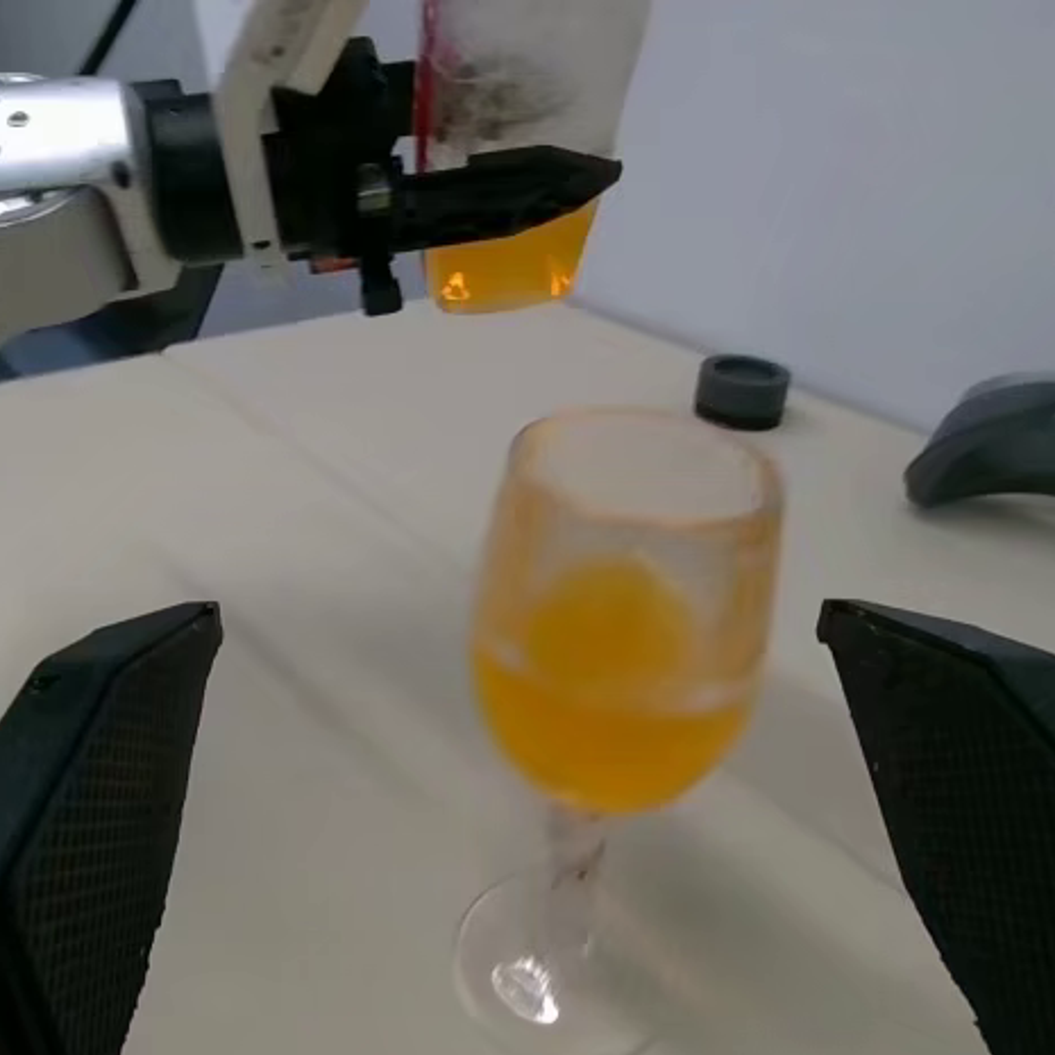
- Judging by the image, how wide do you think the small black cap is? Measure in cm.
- 6.1 centimeters
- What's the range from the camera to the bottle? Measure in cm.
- 24.2 centimeters
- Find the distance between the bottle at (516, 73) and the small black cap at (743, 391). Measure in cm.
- 43.7 centimeters
